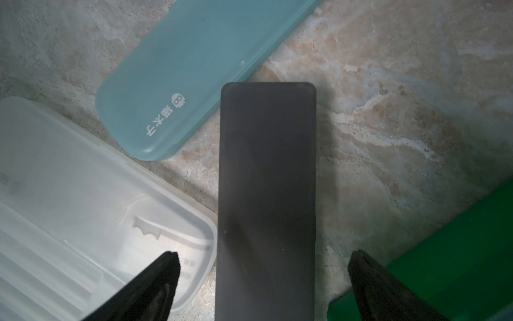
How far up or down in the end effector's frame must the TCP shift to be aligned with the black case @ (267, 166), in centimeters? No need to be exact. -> Up 3 cm
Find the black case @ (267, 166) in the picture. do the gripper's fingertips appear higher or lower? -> Lower
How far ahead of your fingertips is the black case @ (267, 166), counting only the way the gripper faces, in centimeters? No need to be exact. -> 4 cm
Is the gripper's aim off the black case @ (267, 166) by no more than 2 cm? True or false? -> False
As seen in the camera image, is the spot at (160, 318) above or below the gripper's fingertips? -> Below
